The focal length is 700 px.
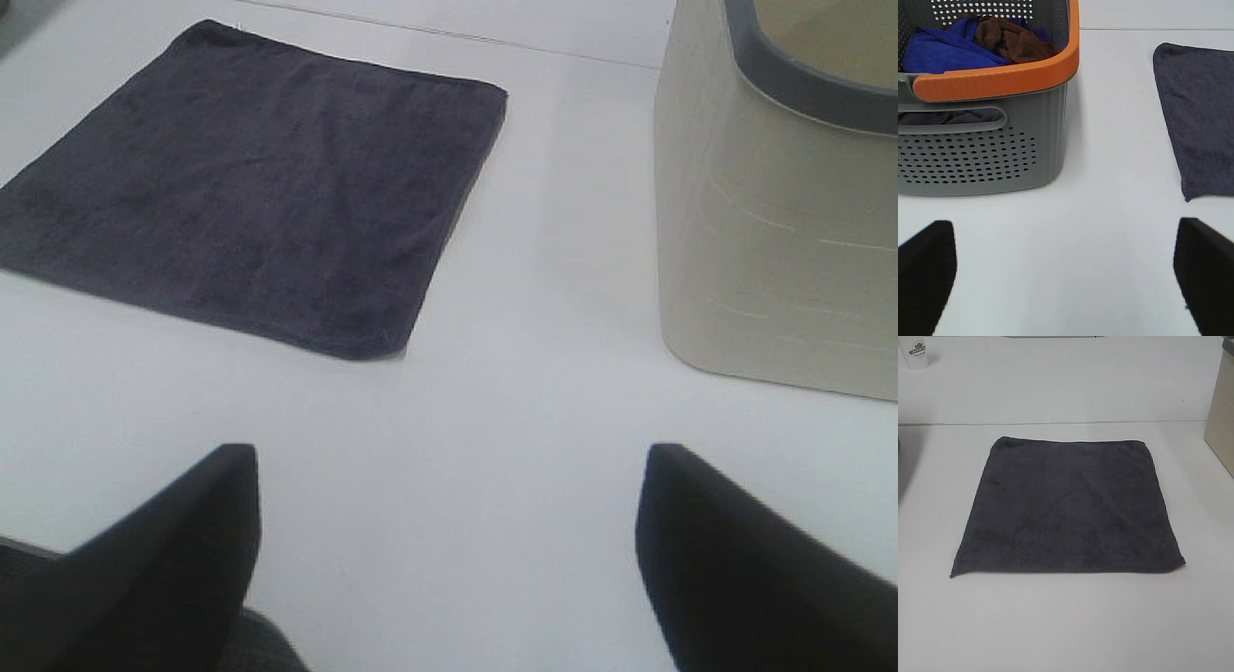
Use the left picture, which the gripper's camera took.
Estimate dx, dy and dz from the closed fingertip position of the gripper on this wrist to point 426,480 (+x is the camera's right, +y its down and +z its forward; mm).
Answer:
(-12, 62, 268)

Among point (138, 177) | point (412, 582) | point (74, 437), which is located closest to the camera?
point (412, 582)

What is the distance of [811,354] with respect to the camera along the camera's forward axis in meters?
0.403

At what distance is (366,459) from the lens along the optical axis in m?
0.395

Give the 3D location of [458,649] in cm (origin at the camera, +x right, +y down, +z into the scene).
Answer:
(0.4, 15.9, 33.2)

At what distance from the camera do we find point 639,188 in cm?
55.8

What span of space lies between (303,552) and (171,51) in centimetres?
50.9

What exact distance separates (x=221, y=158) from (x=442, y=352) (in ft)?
0.849

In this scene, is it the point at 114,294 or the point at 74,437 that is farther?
the point at 114,294

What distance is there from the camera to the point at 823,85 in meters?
0.286

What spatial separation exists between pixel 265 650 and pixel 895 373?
36.6cm

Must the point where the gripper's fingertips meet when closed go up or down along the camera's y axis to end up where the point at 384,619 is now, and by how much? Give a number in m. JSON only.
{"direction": "down", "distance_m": 0.117}

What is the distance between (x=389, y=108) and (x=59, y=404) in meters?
0.355

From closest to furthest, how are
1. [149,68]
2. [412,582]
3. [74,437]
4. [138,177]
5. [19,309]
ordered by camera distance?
[412,582] < [74,437] < [19,309] < [138,177] < [149,68]

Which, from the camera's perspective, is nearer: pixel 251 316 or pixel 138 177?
pixel 251 316

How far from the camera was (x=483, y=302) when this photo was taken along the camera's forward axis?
0.475 m

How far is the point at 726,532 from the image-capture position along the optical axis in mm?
89

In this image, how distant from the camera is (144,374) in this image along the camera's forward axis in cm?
42.9

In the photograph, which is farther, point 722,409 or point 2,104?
point 2,104

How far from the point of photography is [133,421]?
0.407m

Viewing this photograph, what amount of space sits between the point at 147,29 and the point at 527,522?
607 millimetres

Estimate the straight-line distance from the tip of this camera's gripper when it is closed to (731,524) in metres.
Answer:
0.047

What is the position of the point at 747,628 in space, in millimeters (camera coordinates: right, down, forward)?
(35, 38, 84)

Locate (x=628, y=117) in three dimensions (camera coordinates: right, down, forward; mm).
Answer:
(159, -172, 622)

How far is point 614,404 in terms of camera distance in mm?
424

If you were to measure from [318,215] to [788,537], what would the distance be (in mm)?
468

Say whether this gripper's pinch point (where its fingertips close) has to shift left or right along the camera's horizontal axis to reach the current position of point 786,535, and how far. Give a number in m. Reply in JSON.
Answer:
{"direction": "right", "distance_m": 0.042}
